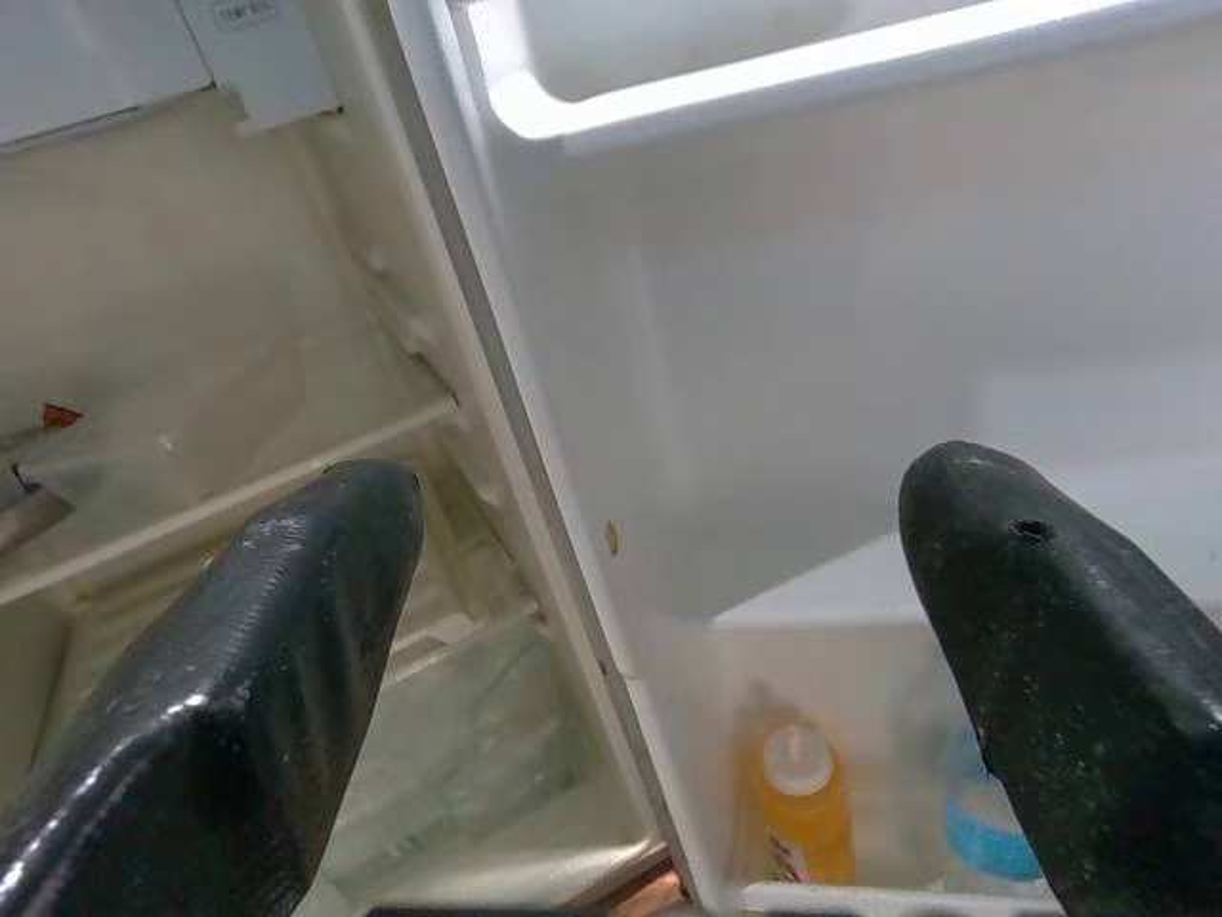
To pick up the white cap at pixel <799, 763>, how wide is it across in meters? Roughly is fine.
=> About 0.04 m
